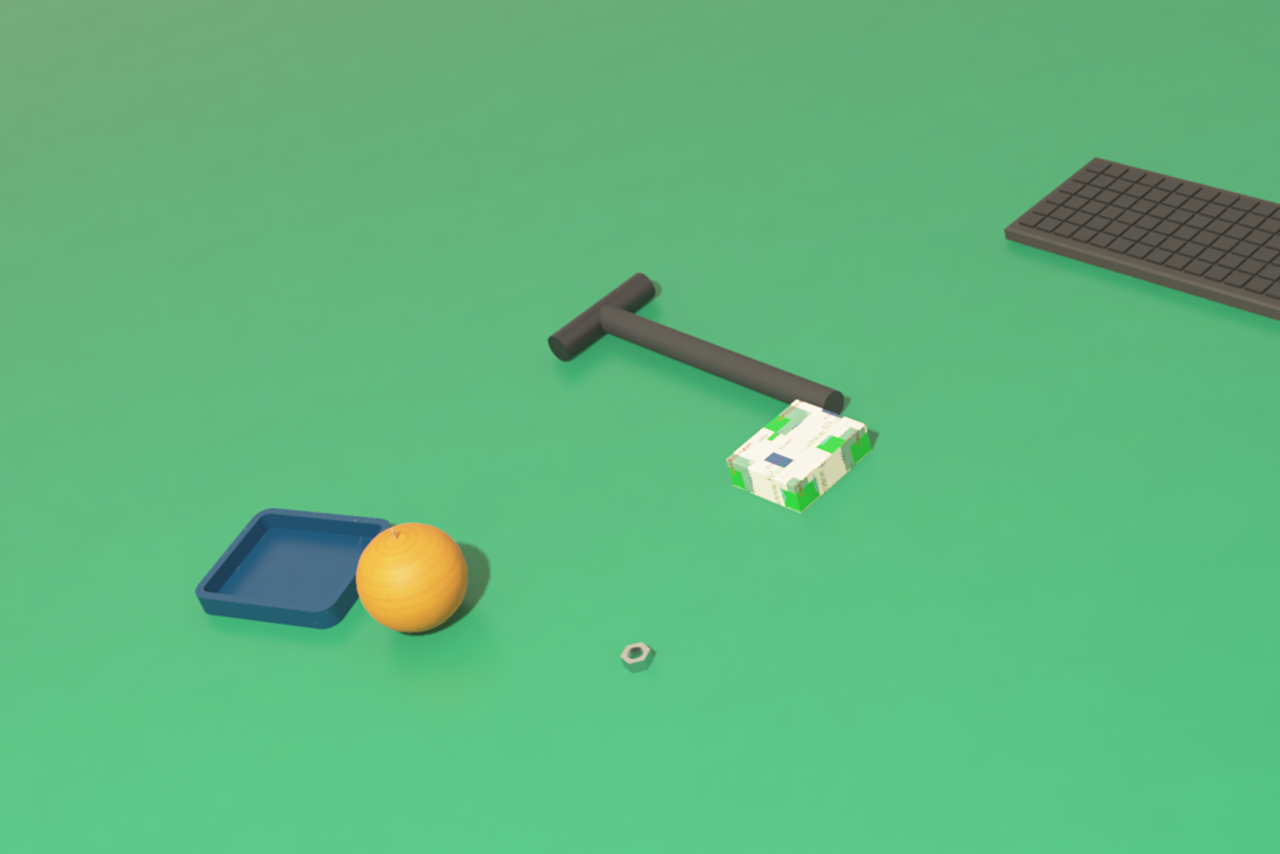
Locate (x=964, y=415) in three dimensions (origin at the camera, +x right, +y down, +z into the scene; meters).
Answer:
(0.255, -0.009, 1.593)

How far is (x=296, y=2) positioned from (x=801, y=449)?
135.7 cm

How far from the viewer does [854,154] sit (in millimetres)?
1965

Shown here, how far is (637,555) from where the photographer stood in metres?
1.55

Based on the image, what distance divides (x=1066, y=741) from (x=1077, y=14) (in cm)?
102.0

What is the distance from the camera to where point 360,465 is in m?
1.75

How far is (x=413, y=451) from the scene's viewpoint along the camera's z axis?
1745 mm

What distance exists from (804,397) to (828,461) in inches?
3.72

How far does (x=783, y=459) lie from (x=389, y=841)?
1.387ft

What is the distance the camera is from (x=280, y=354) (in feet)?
6.34

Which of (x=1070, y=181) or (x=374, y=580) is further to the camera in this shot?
(x=1070, y=181)

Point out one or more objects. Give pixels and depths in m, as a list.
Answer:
- hammer (683, 347): 1.728 m
- tray (290, 568): 1.649 m

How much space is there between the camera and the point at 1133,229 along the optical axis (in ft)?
5.61

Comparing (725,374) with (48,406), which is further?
(48,406)

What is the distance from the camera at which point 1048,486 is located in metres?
1.50

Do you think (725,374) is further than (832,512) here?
Yes

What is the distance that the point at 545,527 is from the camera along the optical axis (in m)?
1.61

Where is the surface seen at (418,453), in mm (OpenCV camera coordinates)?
(-191, 23, 1741)
